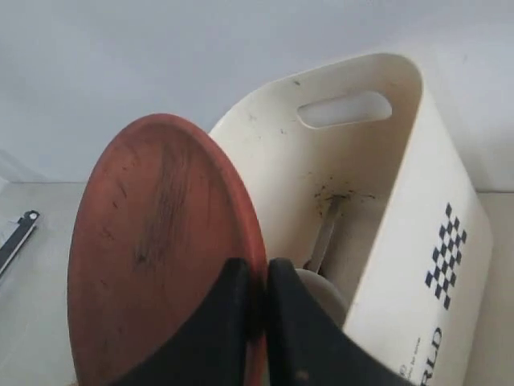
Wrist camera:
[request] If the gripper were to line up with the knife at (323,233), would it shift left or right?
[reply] right
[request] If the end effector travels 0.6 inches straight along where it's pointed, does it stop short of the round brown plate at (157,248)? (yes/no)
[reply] Yes
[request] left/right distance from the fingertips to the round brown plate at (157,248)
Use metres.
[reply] left 0.040
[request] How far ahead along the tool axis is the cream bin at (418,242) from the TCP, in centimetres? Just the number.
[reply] 5.9
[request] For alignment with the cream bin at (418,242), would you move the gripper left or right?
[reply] right
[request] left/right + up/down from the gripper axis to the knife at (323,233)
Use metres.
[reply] right 0.063; down 0.102
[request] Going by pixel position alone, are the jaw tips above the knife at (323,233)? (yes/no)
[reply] No
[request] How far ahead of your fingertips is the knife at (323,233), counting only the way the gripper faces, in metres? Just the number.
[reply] 0.222
